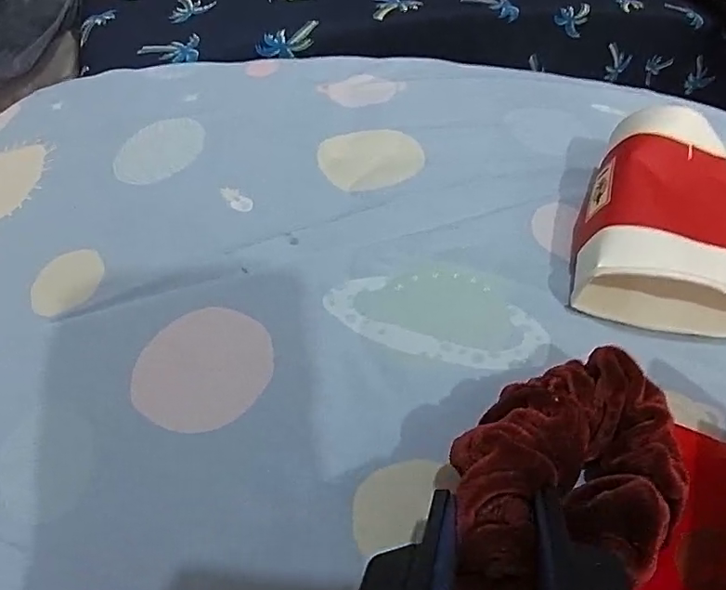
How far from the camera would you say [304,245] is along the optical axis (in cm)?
20.9

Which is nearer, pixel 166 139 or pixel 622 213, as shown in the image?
pixel 622 213

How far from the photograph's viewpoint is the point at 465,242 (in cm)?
20.6

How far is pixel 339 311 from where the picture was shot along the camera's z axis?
0.188 meters

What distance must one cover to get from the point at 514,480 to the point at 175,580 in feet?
0.311

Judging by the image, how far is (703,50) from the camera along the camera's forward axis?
0.548 m

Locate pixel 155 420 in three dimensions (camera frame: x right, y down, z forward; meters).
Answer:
(-0.066, 0.036, 0.166)

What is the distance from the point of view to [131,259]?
21.0 centimetres

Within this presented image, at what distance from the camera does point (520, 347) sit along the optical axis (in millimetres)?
177

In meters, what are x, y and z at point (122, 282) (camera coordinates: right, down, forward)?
(-0.092, -0.006, 0.202)

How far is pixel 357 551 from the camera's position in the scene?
0.138m

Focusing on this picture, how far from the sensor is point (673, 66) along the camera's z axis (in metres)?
0.557

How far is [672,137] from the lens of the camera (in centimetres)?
19.1

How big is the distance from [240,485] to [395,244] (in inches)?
3.97

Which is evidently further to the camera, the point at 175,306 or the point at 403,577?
the point at 175,306

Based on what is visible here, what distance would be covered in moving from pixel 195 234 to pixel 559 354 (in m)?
0.142

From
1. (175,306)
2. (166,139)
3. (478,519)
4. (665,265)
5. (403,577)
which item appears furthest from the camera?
(166,139)

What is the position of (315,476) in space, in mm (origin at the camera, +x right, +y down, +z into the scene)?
(-14, 49, 152)

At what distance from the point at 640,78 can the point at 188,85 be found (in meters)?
0.493

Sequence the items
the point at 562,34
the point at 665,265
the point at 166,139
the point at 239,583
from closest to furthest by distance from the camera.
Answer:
the point at 239,583, the point at 665,265, the point at 166,139, the point at 562,34

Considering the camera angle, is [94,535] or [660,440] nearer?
[660,440]

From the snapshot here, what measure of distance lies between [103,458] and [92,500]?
0.014 m
